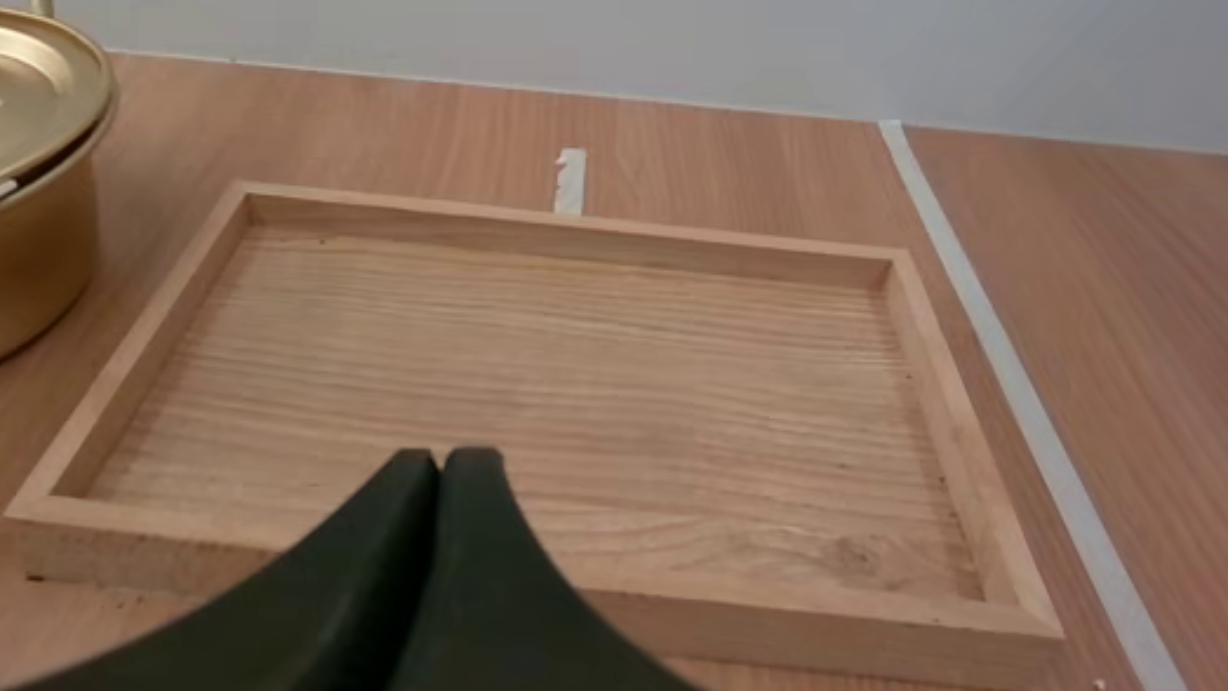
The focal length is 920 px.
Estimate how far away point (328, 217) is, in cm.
34.9
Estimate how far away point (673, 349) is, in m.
0.313
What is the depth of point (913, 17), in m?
0.447
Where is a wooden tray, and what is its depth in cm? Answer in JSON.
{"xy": [735, 426], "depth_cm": 28.6}
